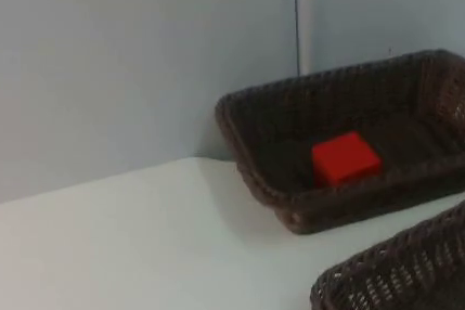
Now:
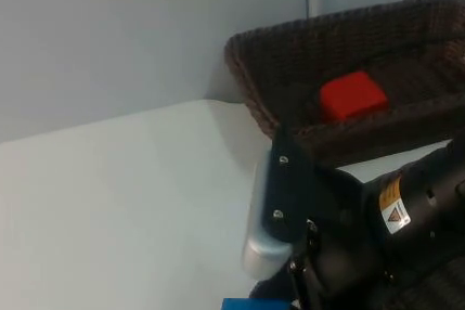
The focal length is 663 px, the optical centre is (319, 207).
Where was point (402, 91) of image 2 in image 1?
[395, 148]
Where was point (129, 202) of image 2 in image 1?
[118, 269]
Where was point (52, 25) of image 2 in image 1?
[40, 91]
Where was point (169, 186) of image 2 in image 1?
[159, 252]
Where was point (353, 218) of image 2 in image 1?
moved
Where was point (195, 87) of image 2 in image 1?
[186, 146]
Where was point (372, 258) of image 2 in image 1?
moved
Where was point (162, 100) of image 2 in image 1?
[152, 160]
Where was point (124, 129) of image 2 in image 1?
[113, 190]
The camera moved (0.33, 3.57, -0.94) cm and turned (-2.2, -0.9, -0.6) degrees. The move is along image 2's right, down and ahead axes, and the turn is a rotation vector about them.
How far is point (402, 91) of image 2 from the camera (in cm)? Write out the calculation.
Same point in image 1: (395, 148)
Lens distortion: small
With the camera's turn undone = (395, 148) rotated by (2.2, 0.9, 0.6) degrees = (407, 123)
Shift in y = 123 - 91 = 32 px
Pixels from centre = 123 - 207 = -84 px
Depth = (focal length × move down - pixels from centre × move ahead) / shift = (663 × 3.57 - (-84) × (-0.94)) / 32 = (2366.91 - 78.96) / 32 = 2287.95 / 32 = 71.5 cm
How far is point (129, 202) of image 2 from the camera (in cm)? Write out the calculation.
Same point in image 1: (118, 269)
Lens distortion: small
With the camera's turn undone = (118, 269) rotated by (2.2, 0.9, 0.6) degrees = (129, 241)
Shift in y = 241 - 202 = 39 px
Pixels from centre = 241 - 207 = 34 px
Depth = (focal length × move down - pixels from centre × move ahead) / shift = (663 × 3.57 - 34 × (-0.94)) / 39 = (2366.91 - (-31.96)) / 39 = 2398.87 / 39 = 61.5 cm
